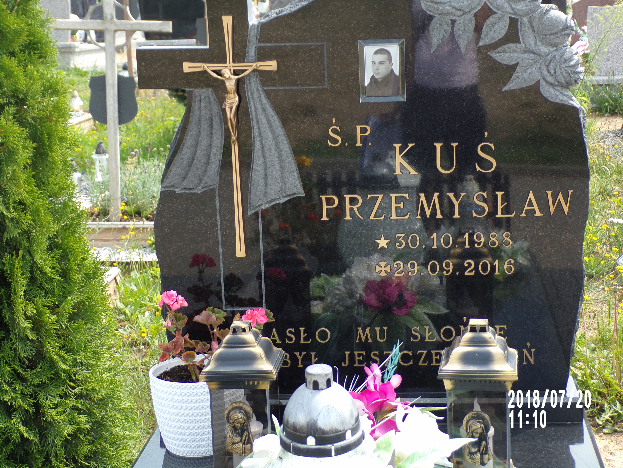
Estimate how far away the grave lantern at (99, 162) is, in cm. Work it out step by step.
Endpoints: (102, 141), (95, 181)
Actual span ≈ 22.3 cm
Span in the image = √((102 − 95)² + (181 − 141)²) = 41 px
Focal length ≈ 1150 px
Distance = focal length × actual span / span in the image = 1150 × 22.3 / 41 = 625.5 cm
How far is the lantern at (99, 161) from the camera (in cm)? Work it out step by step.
Endpoints: (102, 141), (96, 181)
Actual span ≈ 22.5 cm
Span in the image = √((102 − 96)² + (181 − 141)²) = 40 px
Distance = focal length × actual span / span in the image = 1150 × 22.5 / 40 = 646.9 cm
